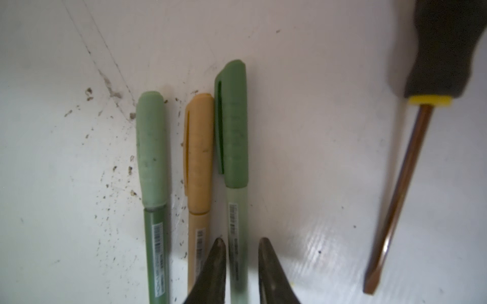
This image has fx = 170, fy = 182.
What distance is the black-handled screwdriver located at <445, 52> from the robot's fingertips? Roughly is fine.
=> Roughly 12 cm.
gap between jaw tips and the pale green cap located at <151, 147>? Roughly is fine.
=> Roughly 7 cm.
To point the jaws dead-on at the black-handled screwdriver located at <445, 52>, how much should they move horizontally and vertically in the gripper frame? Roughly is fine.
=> 8 cm right; 9 cm up.
